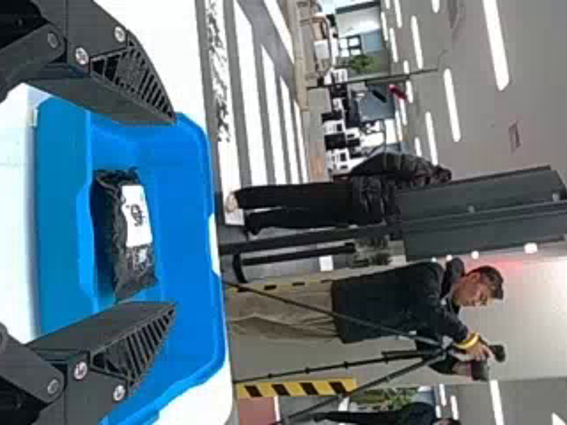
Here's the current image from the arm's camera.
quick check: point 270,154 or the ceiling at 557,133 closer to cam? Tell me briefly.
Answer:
It's the ceiling at 557,133.
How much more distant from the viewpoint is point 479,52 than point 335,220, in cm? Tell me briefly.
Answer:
The gap is 209 centimetres.
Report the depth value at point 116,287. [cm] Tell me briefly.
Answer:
Depth: 39 centimetres.
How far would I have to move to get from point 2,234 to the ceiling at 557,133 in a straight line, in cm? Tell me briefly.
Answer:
It comes to 406 centimetres.
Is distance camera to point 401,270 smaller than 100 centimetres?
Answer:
no
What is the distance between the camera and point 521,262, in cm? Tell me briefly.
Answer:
I'd estimate 223 centimetres.
